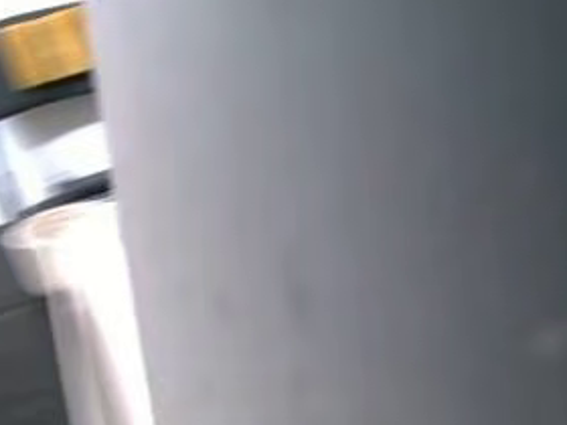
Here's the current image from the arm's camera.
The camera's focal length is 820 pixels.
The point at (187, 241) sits 5.7 centimeters from the camera.
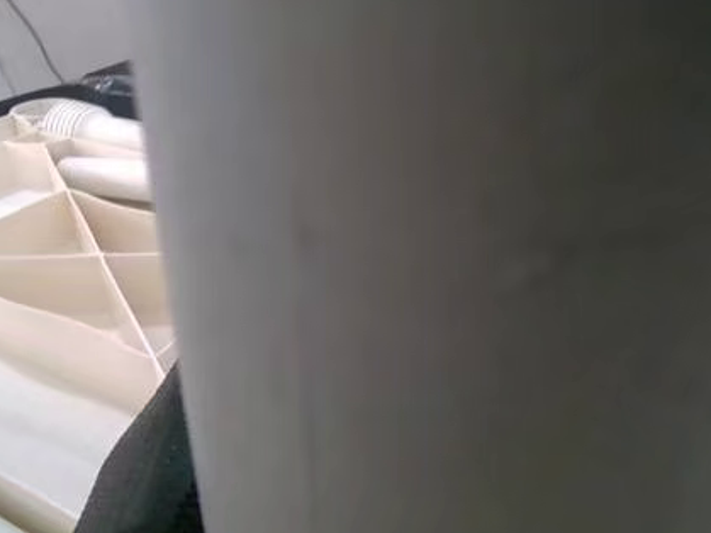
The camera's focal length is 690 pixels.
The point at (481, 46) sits 4.8 centimeters from the camera.
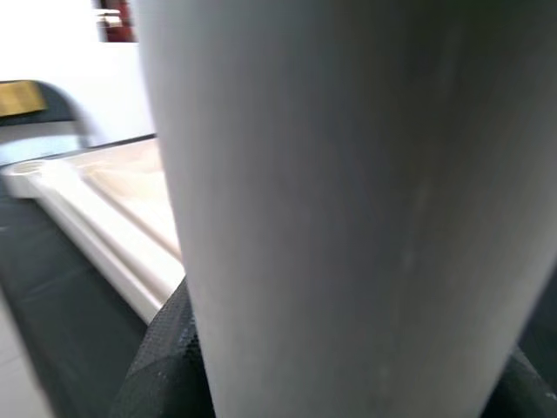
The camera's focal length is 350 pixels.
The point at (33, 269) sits 33.2 centimeters from the camera.
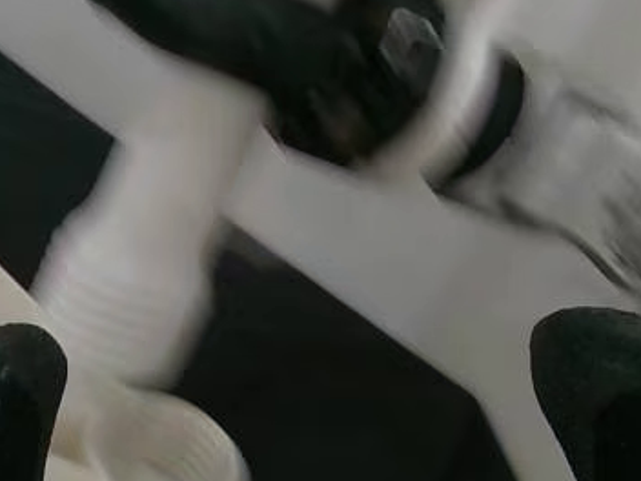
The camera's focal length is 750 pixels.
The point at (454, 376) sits 47.4 centimeters from the camera.
